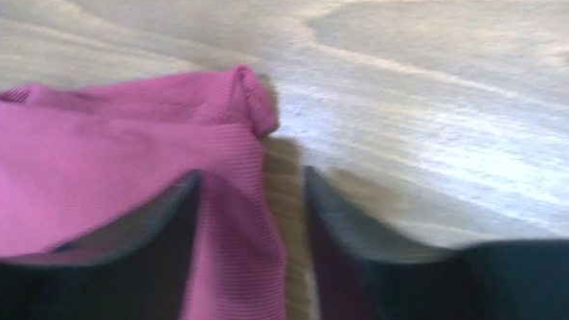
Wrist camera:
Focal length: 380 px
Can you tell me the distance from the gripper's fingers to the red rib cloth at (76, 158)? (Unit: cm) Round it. 9
